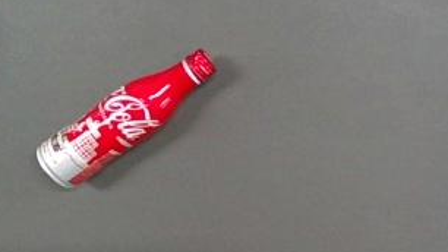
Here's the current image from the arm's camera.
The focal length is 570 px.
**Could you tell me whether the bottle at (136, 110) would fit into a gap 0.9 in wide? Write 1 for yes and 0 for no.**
0

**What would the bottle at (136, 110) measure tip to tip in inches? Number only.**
7.4

